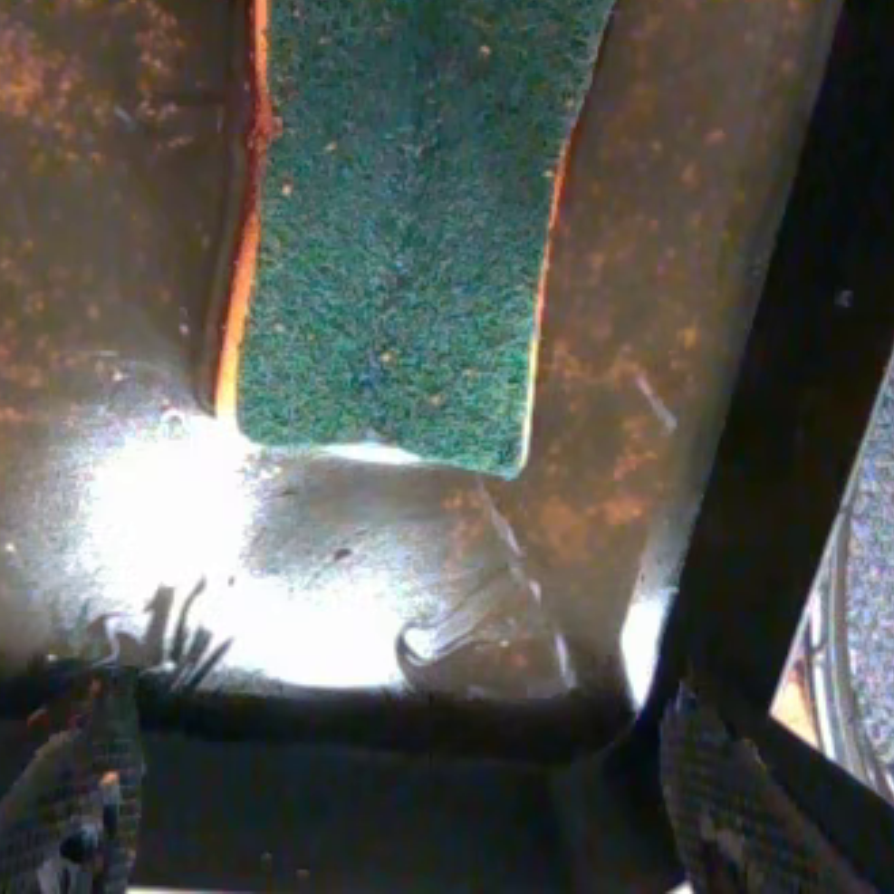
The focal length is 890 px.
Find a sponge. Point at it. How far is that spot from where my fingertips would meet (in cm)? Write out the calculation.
Where the fingertips would meet: pixel (396, 718), depth ≈ 9.5 cm
Sponge: pixel (430, 14), depth ≈ 12.0 cm
Ahead = object depth − fingertip depth = 12.0 − 9.5 = 2.5 cm
Right of the fingertips ≈ 0.4 cm
Down from the fingertips ≈ -8.7 cm
Straight-line distance = √(ahead² + right² + down²) = √(2.5² + 0.4² + (-8.7)²) = 9.1 cm
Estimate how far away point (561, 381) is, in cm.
16.7
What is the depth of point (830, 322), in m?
0.146
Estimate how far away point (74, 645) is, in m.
0.174
